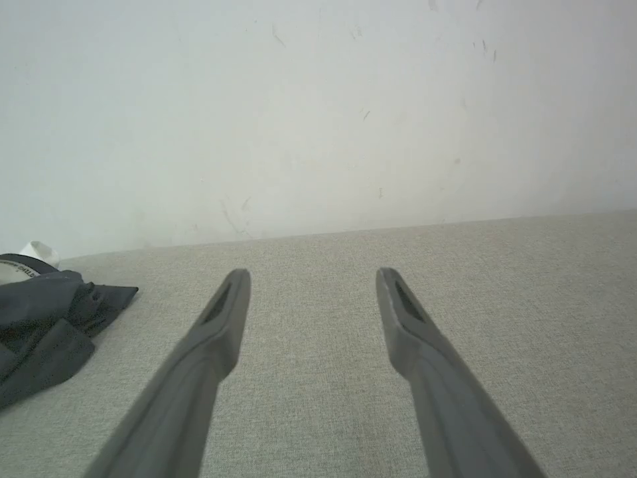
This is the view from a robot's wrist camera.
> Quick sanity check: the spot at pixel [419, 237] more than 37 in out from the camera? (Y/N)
N
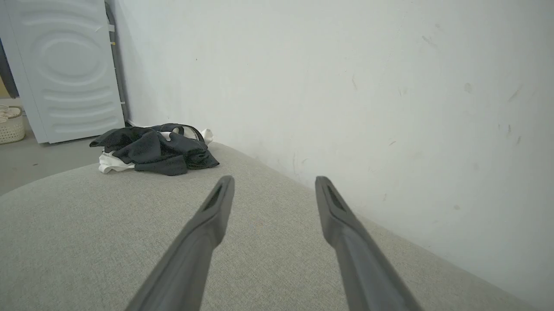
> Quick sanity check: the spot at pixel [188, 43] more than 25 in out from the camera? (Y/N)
Y
